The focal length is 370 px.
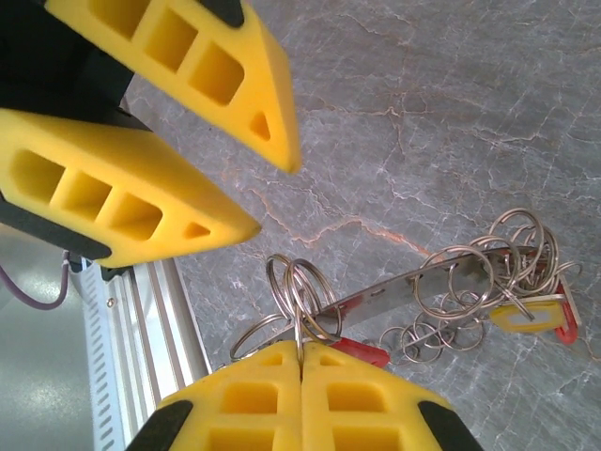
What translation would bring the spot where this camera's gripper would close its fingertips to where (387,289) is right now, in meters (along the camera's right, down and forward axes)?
(0.031, -0.010, 0.045)

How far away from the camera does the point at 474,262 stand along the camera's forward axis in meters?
0.139

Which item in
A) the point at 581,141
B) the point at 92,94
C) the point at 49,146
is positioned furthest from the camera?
the point at 581,141

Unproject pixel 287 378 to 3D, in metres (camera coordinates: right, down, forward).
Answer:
(-0.003, 0.030, 0.072)

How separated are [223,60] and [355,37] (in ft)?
0.989

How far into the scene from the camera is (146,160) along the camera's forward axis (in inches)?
3.98

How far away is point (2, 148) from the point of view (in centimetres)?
8.0

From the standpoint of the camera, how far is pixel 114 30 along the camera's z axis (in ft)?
0.248

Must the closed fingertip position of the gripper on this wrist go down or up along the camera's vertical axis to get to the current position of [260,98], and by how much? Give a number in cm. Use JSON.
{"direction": "up", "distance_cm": 6.4}

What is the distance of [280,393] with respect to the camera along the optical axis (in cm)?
6.8

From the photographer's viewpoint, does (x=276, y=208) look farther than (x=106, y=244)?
Yes

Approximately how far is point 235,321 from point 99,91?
8.50 inches

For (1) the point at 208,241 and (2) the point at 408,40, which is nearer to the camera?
(1) the point at 208,241

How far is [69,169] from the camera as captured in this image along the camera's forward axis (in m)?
0.083

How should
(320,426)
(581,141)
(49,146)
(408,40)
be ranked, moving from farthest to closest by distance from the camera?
(408,40) → (581,141) → (49,146) → (320,426)

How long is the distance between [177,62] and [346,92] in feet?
0.850

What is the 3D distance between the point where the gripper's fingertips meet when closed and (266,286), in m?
0.204

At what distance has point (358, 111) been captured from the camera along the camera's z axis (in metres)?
0.309

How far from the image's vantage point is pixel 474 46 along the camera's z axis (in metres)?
0.270

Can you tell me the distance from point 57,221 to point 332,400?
0.248 feet

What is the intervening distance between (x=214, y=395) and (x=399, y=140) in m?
0.245

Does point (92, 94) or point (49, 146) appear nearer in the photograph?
point (49, 146)

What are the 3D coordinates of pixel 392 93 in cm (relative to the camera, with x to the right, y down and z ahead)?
(7.1, -10.4, 29.6)

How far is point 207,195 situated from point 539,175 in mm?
200

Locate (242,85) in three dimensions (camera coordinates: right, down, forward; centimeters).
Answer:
(-1.4, -3.1, 8.3)

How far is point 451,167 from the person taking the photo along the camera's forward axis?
246 mm

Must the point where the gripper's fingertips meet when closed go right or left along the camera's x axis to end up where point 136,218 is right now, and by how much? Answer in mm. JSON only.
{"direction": "left", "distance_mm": 44}
